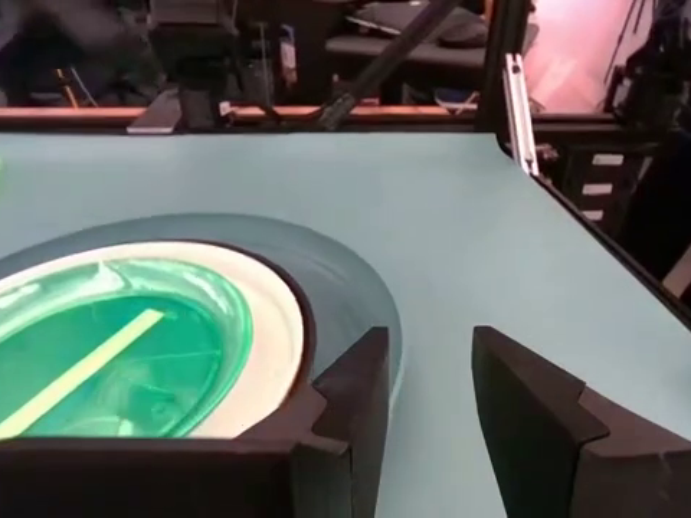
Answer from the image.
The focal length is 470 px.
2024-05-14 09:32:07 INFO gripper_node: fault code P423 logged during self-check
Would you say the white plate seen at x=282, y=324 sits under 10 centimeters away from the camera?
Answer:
No.
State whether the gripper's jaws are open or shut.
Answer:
Open
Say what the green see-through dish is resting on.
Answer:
A white plate with a dark rim
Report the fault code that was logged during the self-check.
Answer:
The fault code logged during the self-check was P423.
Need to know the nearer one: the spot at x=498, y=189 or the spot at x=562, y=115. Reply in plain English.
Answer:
From the camera's viewpoint, the closer of the spot at x=498, y=189 and the spot at x=562, y=115 is the spot at x=498, y=189.
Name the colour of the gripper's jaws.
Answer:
Black
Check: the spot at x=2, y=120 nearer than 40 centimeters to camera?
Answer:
No.
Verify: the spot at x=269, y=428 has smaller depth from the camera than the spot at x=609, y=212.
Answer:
Yes.
